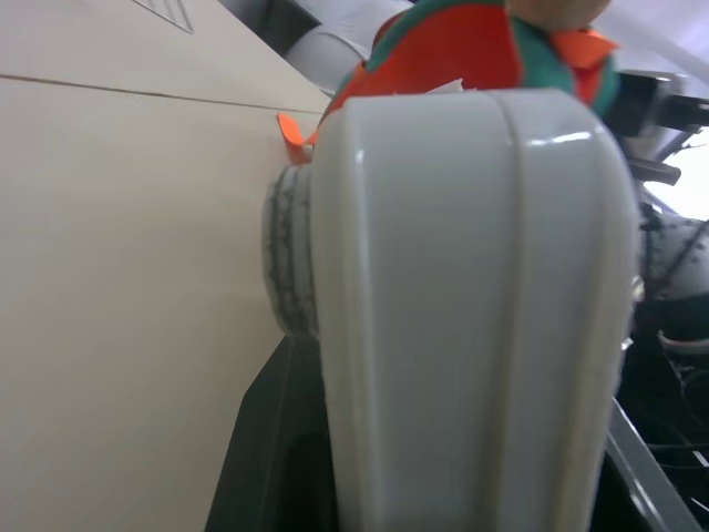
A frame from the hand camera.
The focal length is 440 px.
Need depth of the surface at [690, 245] from the camera. Answer in millimetres. Format: JSON
Answer: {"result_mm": 310}
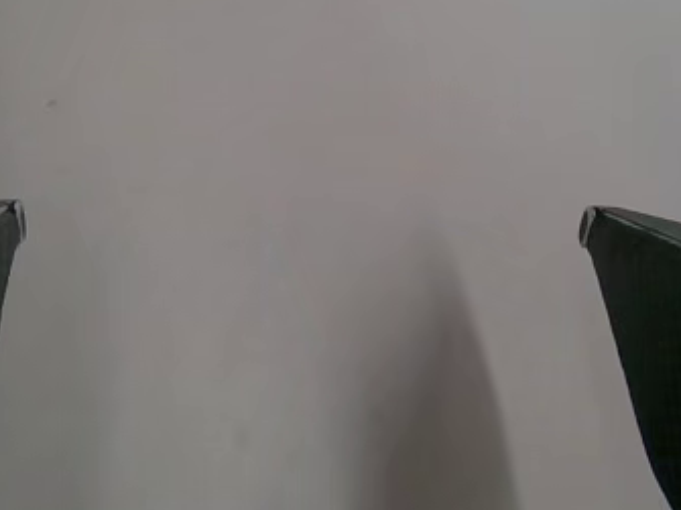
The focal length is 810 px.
Need depth of the surface at [407, 488] from the camera. Answer in millimetres. Format: JSON
Answer: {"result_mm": 108}
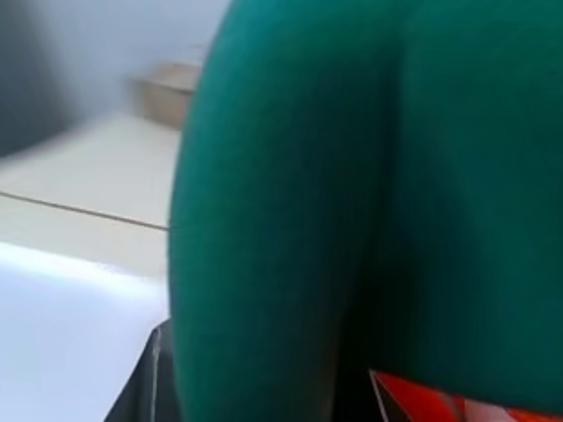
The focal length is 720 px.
Need depth of the surface at [460, 421] from the camera. Answer in millimetres. Format: JSON
Answer: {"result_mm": 106}
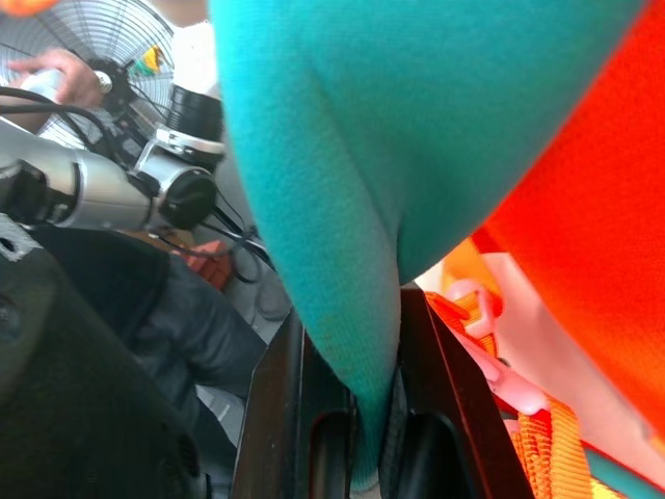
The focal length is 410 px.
Need depth of the surface at [288, 276] from the camera. Answer in millimetres. Format: JSON
Answer: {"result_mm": 60}
